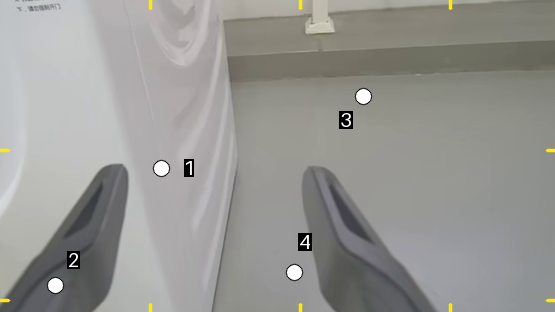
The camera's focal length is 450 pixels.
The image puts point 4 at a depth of twenty-five inches.
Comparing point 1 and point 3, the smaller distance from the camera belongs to point 1.
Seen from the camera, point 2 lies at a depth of three inches.
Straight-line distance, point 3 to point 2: thirty-eight inches.
